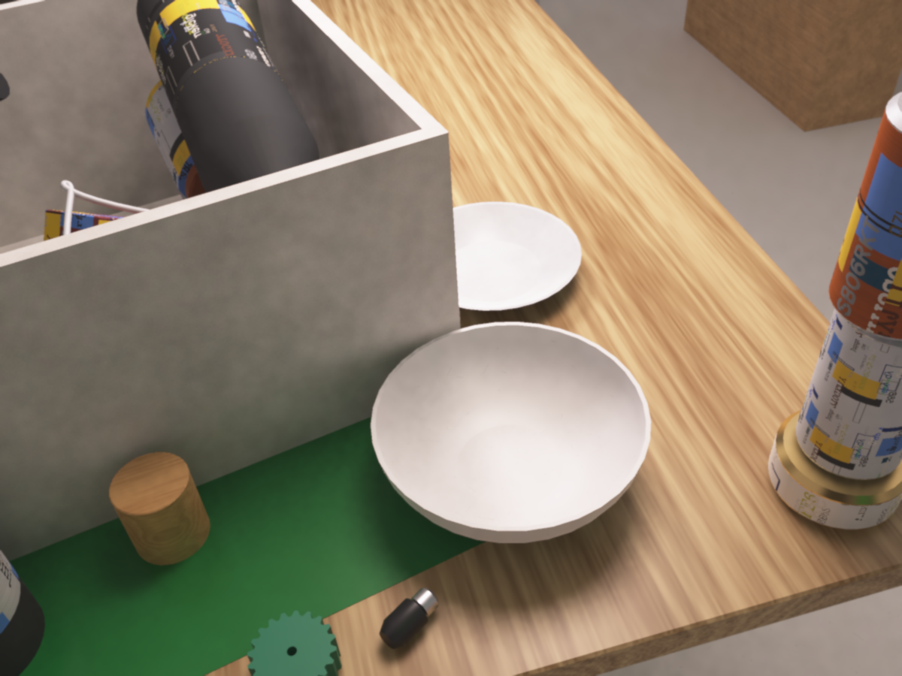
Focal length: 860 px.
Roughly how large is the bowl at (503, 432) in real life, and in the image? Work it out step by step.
Physical size ≈ 18.3 cm
Opposite edges: (371, 432), (649, 432)
Size in the image = 649 − 371 = 278 px
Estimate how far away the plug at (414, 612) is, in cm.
51.1
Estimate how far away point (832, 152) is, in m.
2.57
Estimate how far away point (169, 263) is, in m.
0.50
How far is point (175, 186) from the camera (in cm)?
89.3
